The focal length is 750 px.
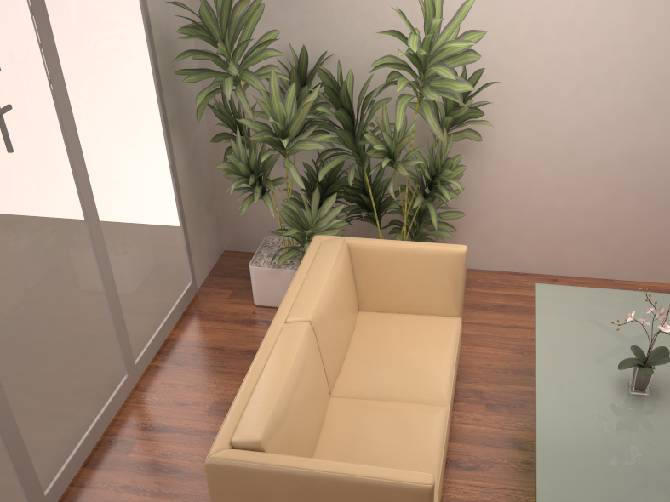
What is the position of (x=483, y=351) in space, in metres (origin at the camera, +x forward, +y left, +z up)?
(4.54, -0.91, -0.62)

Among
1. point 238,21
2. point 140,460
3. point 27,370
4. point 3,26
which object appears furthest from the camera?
point 238,21

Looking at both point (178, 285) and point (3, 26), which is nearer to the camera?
point (3, 26)

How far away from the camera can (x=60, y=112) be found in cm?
353

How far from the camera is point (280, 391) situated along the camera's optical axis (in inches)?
119

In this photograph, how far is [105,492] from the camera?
12.1 feet

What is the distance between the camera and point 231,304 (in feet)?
16.8

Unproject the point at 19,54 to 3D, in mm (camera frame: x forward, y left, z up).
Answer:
(3235, 1301, 803)

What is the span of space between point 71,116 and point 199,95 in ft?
2.77

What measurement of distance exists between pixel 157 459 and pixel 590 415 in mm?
2181

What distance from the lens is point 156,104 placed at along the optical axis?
450 centimetres

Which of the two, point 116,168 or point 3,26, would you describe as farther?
point 116,168

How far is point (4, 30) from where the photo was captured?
3.14 metres

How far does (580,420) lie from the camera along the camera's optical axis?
10.4ft

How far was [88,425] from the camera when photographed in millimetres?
3895

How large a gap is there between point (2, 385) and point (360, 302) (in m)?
1.92

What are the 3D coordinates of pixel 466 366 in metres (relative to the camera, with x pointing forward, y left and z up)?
(4.43, -0.78, -0.69)

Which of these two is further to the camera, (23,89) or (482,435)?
(482,435)

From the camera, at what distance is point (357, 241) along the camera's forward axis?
4.17 meters

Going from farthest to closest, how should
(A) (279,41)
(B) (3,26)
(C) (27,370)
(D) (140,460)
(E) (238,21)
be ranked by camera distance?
(A) (279,41) > (E) (238,21) > (D) (140,460) > (C) (27,370) > (B) (3,26)

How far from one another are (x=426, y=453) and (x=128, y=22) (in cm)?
272

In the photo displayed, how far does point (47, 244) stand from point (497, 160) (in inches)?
112

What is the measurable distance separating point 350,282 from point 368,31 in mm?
1644
